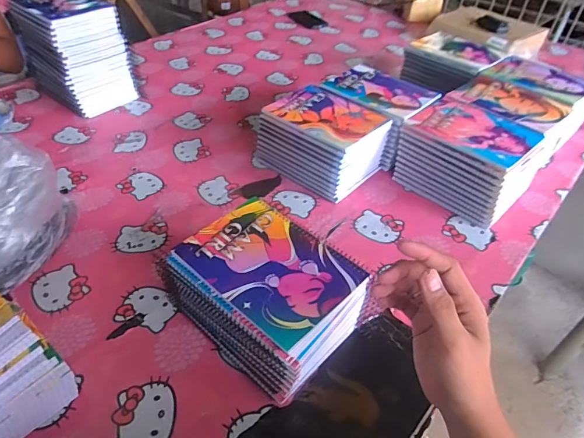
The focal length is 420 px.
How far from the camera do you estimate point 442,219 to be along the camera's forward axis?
76.7cm

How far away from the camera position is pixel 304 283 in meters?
0.48

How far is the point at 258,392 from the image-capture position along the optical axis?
50.7 cm

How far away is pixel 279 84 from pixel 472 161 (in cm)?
61.9

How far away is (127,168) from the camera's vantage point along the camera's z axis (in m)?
0.83

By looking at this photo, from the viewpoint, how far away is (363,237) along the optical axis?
0.72m

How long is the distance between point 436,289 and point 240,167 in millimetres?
587

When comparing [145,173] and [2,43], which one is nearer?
[145,173]

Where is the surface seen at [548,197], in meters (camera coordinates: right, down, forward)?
(0.508, -0.042, 0.856)

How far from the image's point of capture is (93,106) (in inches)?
38.11

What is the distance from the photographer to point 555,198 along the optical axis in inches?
33.43

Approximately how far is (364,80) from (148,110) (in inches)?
20.62

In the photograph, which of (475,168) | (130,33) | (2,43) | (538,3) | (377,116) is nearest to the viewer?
(475,168)

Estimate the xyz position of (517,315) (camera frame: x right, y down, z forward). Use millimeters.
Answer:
(902, 388, 1721)

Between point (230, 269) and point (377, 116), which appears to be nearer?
point (230, 269)

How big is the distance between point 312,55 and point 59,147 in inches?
31.63

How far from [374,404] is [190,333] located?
0.832 feet

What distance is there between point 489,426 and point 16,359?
455mm

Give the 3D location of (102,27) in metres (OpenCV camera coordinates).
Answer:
(-0.427, -0.430, 0.912)

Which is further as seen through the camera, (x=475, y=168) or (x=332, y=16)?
(x=332, y=16)

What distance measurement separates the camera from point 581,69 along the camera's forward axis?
147.0 centimetres

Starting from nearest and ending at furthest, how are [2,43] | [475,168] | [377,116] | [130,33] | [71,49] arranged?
1. [475,168]
2. [377,116]
3. [71,49]
4. [2,43]
5. [130,33]

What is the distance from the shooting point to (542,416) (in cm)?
147.3
